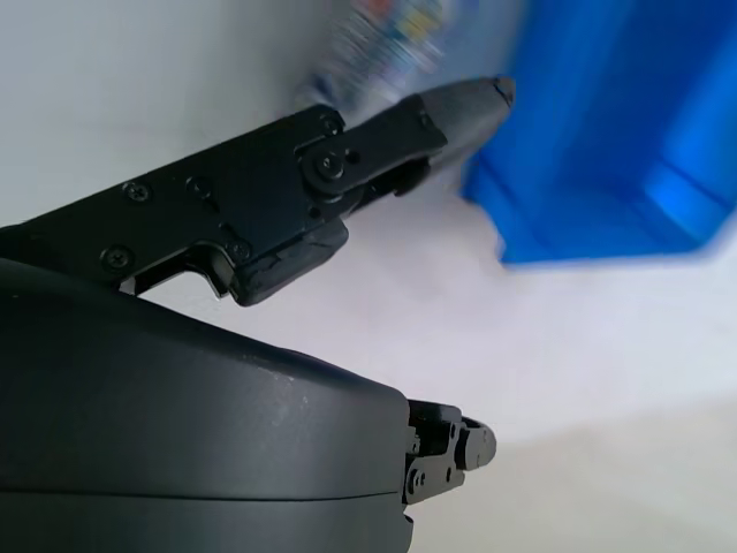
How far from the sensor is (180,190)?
7.7cm

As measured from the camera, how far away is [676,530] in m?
0.522

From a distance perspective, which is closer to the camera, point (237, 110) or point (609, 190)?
point (237, 110)

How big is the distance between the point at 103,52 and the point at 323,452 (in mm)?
231

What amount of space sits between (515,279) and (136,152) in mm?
290

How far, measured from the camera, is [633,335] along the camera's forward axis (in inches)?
18.40

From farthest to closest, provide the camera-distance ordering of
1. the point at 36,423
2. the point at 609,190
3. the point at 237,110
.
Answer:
1. the point at 609,190
2. the point at 237,110
3. the point at 36,423

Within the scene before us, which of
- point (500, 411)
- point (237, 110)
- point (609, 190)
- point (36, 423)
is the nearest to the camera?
point (36, 423)

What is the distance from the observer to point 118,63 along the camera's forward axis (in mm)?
219

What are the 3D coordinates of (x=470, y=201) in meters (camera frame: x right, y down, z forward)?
(0.063, -0.053, 0.310)

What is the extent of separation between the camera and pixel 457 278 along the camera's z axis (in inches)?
14.38

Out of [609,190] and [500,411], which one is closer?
[609,190]

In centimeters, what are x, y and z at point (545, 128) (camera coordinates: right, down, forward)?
(8.1, -7.2, 21.8)

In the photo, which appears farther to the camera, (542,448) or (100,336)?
(542,448)

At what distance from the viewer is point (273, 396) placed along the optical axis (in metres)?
0.068

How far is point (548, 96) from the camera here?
0.712 feet

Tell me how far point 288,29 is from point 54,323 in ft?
0.708

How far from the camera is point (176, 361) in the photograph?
0.058 m

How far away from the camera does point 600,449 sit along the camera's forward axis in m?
0.577

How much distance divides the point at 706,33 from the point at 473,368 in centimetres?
31.8

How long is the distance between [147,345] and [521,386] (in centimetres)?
49.1

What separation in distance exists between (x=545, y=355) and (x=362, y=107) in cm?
34.9

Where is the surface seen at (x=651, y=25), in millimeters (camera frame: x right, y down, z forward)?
(160, -148, 263)
